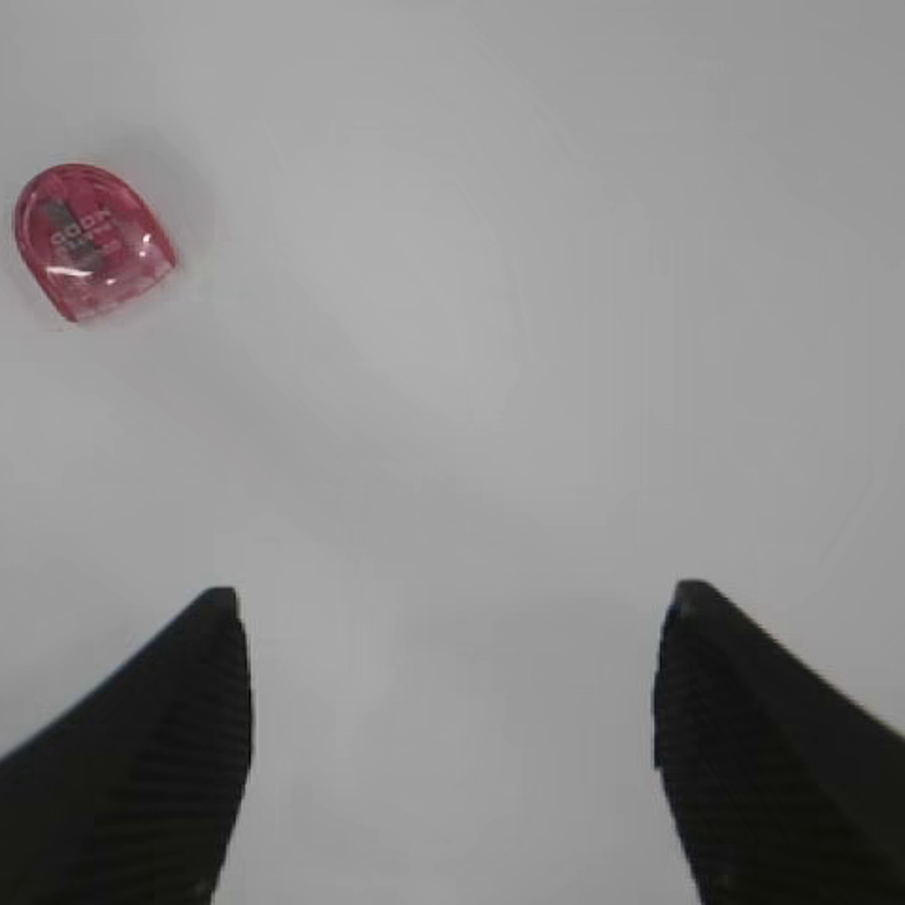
Determine whether the red pencil sharpener is narrower than 0.06 m.
Answer: Yes
